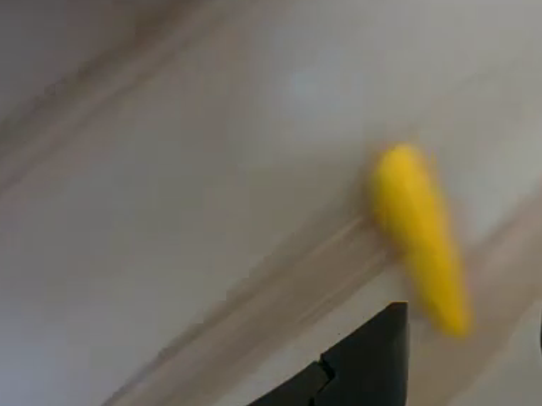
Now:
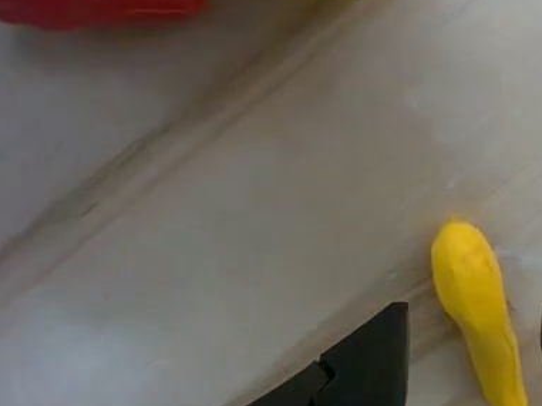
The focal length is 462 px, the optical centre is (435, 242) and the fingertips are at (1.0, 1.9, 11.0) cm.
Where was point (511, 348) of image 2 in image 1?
[453, 264]
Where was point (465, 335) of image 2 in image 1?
[409, 251]
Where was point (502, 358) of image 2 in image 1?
[445, 267]
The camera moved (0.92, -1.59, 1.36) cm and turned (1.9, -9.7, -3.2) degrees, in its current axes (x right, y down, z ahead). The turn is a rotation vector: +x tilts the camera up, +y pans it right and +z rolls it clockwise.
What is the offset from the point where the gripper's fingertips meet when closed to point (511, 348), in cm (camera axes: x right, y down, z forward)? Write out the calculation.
Same point in image 1: (453, 264)
Lens distortion: small
With the camera's turn undone = (453, 264) rotated by (-1.9, 9.7, 3.2) degrees = (531, 283)
Parallax in y = 283 - 348 = -65 px
Pixels from centre = 283 - 242 = 41 px
Depth = (focal length × move down - pixels from centre × move ahead) / parallax = (462 × (-1.59) - 41 × 1.36) / (-65) = (-734.58 - 55.76) / (-65) = -790.34 / (-65) = 12.2 cm
Right of the camera = (x - centre x) × depth / focal length = (511 - 435) × 12.2 / 462 = 2.0 cm
Down from the camera = (y - centre y) × depth / focal length = (348 - 242) × 12.2 / 462 = 2.8 cm
From the fingertips = (right, down, depth) - fingertips = (2.0, 2.8, 12.2) - (1.0, 1.9, 11.0) = (1.0, 0.9, 1.2) cm
Is that point where the fingertips would close? maybe
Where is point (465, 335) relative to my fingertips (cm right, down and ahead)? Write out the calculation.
Same point in image 1: (409, 251)
Lens distortion: small
With the camera's turn undone = (409, 251) rotated by (-1.9, 9.7, 3.2) degrees = (487, 267)
Parallax in y = 267 - 335 = -68 px
Pixels from centre = 267 - 242 = 25 px
Depth = (focal length × move down - pixels from centre × move ahead) / parallax = (462 × (-1.59) - 25 × 1.36) / (-68) = (-734.58 - 34) / (-68) = -768.58 / (-68) = 11.3 cm
Right of the camera = (x - centre x) × depth / focal length = (465 - 435) × 11.3 / 462 = 0.7 cm
Down from the camera = (y - centre y) × depth / focal length = (335 - 242) × 11.3 / 462 = 2.3 cm
From the fingertips = (right, down, depth) - fingertips = (0.7, 2.3, 11.3) - (1.0, 1.9, 11.0) = (-0.3, 0.4, 0.3) cm
Is that point where the fingertips would close? yes
